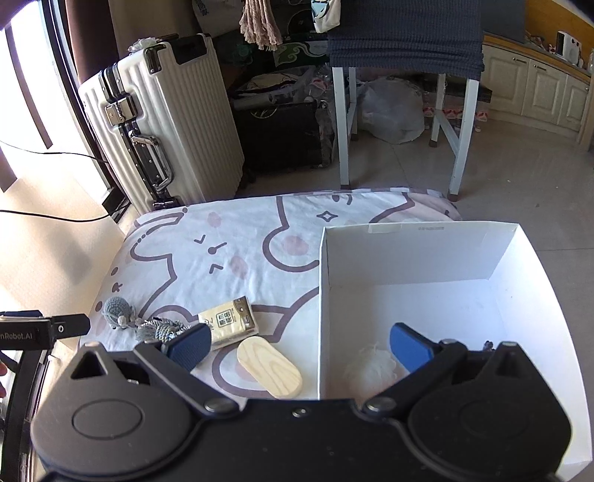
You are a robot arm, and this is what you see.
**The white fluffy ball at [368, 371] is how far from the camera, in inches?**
10.0

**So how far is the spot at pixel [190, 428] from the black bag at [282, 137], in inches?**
34.2

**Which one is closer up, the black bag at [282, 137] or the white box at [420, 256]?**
white box

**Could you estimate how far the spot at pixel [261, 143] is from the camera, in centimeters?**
82.7

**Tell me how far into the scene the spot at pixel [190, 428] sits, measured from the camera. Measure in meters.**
0.045

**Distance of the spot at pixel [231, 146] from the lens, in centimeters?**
73.9

